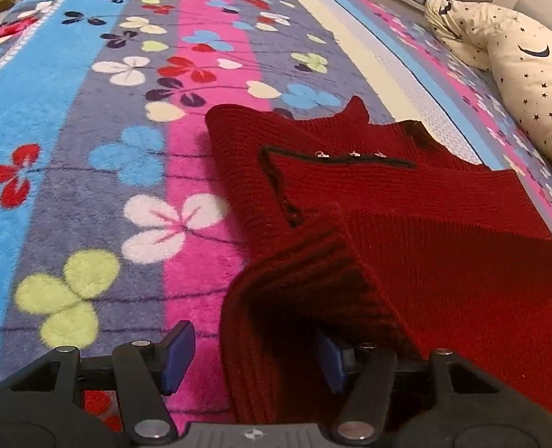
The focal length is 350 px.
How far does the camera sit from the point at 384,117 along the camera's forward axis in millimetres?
478

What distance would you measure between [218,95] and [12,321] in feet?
0.993

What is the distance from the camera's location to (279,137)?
0.915 ft

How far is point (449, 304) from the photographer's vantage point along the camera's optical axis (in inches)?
8.44

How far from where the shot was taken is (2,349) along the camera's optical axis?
13.6 centimetres

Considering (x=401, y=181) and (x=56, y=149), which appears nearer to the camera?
(x=56, y=149)

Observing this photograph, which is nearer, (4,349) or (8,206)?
(4,349)

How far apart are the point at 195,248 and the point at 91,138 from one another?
5.42 inches

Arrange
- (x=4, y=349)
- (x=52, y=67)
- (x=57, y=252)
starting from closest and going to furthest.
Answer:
1. (x=4, y=349)
2. (x=57, y=252)
3. (x=52, y=67)

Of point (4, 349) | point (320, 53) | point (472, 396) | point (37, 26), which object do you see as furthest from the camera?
point (320, 53)

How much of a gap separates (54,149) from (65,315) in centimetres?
14.5

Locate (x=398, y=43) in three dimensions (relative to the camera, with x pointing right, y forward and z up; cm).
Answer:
(37.8, 90.2, 55.3)

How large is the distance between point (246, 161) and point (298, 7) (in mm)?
698

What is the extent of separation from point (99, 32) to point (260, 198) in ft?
1.209

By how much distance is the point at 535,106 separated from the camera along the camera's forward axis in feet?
2.845

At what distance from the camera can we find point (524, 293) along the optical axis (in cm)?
24.3

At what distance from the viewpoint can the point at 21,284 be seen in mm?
163

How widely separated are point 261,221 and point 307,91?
0.940 feet

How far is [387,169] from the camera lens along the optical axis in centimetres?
30.7

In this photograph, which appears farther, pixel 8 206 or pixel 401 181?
pixel 401 181

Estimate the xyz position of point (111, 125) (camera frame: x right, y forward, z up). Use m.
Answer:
(-0.144, 0.273, 0.090)

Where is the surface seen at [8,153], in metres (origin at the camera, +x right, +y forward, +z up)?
(-0.213, 0.212, 0.061)

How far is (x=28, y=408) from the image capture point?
0.168 ft
